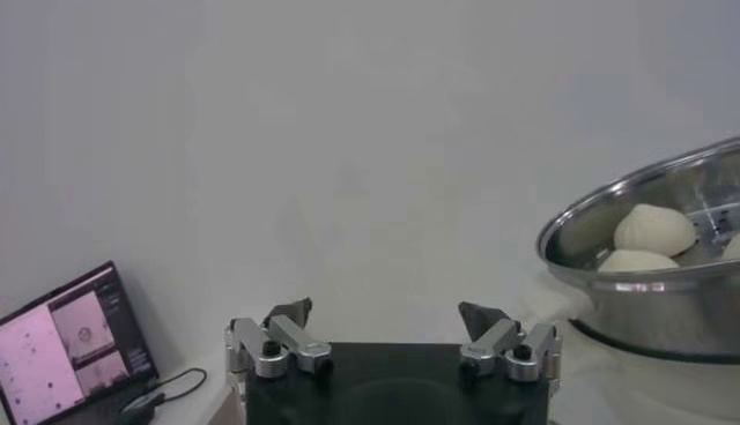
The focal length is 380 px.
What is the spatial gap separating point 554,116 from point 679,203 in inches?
10.56

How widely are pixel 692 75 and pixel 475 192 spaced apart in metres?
0.40

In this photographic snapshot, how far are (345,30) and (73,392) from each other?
2.965 feet

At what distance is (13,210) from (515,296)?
1.05 m

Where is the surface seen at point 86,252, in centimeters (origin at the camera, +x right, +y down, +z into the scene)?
(-60.3, 7.1, 80.2)

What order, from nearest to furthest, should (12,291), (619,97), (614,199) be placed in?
(614,199), (619,97), (12,291)

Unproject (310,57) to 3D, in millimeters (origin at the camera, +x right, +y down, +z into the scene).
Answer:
(-109, -294, 693)

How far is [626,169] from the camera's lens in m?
0.66

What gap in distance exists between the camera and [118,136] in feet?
2.49

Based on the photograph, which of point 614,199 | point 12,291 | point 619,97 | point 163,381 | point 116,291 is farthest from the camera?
point 12,291

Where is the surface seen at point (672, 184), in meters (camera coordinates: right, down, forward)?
(0.362, -0.041, 0.453)

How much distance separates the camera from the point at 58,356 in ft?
2.58

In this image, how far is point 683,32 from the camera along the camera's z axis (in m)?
0.62

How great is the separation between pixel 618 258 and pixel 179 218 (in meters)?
0.74

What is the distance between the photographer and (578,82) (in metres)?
0.65

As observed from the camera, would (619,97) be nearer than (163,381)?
Yes

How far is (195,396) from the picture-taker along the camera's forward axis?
0.56 m

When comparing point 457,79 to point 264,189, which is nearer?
point 457,79

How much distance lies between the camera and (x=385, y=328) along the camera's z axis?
0.75 metres

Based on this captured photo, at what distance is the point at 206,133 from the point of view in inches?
29.00

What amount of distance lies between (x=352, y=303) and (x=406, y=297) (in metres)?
0.11

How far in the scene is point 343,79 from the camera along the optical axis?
69.2 cm

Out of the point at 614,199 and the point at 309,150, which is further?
the point at 309,150
